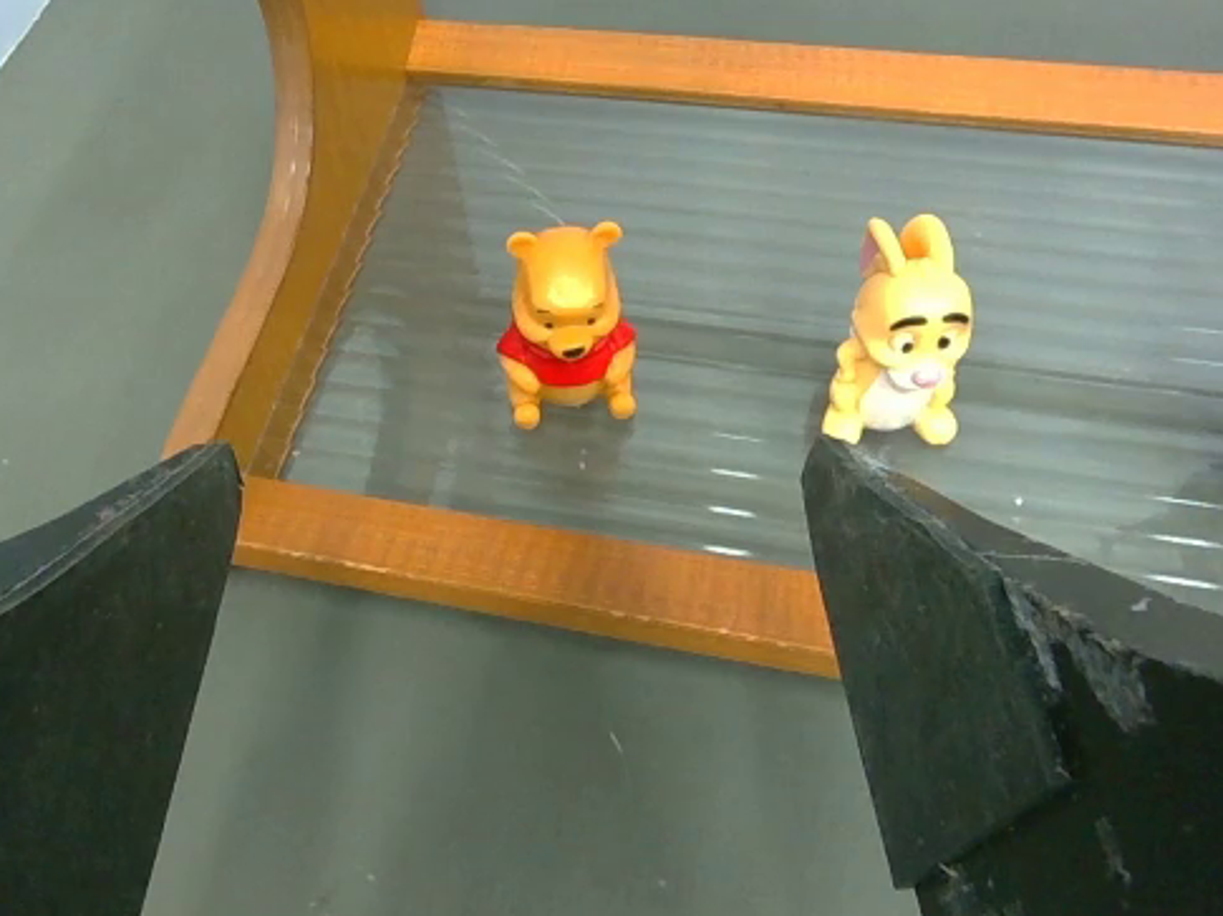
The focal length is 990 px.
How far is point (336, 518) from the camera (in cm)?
22.5
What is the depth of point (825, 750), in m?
0.207
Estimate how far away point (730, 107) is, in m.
0.309
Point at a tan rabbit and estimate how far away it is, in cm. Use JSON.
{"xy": [904, 334], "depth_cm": 20.0}
